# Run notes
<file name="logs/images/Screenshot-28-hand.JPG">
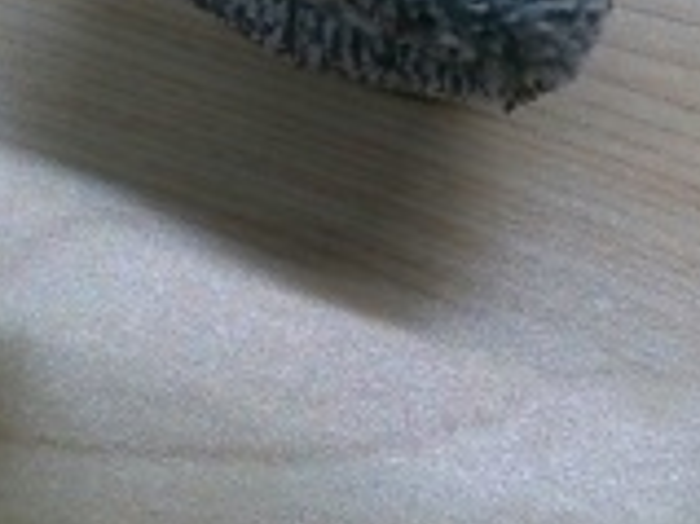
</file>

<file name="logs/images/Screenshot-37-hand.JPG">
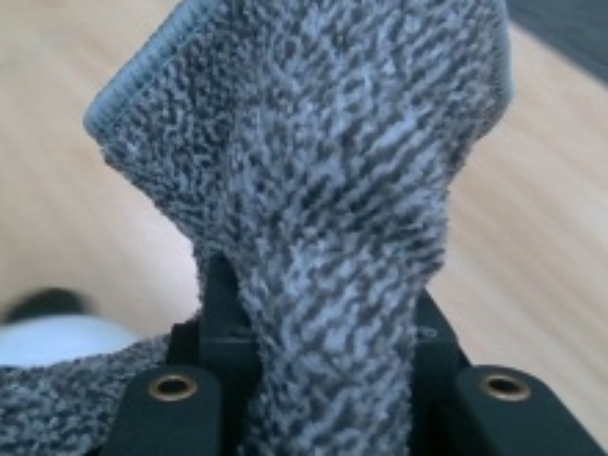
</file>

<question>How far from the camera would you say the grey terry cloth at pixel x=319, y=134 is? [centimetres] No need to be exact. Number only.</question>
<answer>8</answer>
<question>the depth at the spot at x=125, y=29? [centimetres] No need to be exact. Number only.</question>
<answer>38</answer>
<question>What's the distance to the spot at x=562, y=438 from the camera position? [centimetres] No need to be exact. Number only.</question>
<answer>6</answer>
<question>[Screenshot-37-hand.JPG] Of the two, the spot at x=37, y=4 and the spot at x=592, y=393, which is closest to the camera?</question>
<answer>spot at x=592, y=393</answer>
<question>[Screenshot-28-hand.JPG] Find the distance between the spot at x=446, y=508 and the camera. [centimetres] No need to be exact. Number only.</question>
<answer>10</answer>
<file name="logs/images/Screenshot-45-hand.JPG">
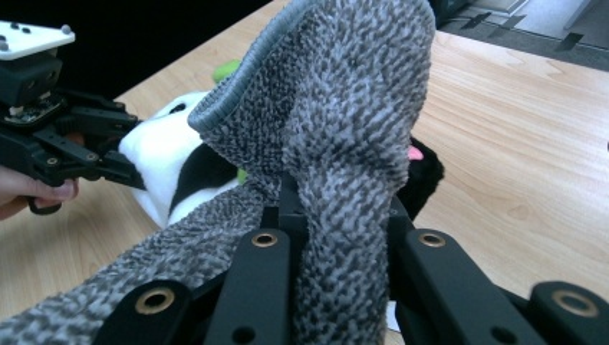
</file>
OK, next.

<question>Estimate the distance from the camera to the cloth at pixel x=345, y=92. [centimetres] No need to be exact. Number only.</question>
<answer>8</answer>
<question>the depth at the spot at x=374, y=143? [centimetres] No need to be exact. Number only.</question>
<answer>7</answer>
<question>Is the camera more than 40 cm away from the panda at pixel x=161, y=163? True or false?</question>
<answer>False.</answer>
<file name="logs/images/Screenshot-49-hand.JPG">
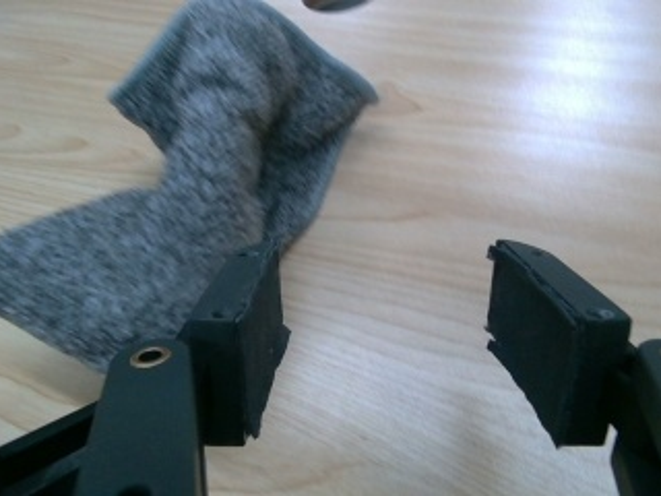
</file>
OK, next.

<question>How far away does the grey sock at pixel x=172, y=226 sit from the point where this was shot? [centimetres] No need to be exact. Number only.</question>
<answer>15</answer>
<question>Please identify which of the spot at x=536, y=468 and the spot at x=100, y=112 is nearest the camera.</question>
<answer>spot at x=536, y=468</answer>
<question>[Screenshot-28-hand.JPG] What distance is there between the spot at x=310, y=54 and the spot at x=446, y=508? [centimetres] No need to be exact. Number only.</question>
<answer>5</answer>
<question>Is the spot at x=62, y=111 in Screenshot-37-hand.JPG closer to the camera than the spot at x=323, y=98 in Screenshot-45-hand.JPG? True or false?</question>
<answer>False.</answer>
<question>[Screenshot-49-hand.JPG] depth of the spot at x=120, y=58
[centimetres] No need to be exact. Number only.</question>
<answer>28</answer>
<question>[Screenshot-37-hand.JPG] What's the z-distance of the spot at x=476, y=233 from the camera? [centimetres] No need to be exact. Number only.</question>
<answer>31</answer>
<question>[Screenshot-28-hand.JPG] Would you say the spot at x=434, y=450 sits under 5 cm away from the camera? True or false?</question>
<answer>False.</answer>
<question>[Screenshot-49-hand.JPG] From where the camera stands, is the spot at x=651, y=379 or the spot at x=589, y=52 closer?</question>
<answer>spot at x=651, y=379</answer>
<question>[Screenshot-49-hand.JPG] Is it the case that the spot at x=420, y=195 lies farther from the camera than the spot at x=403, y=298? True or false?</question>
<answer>True.</answer>
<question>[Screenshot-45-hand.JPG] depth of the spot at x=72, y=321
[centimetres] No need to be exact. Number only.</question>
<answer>7</answer>
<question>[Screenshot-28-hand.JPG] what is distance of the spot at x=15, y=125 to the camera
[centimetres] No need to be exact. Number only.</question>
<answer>11</answer>
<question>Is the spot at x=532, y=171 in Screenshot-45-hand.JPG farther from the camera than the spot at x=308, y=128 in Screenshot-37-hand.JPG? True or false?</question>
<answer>True.</answer>
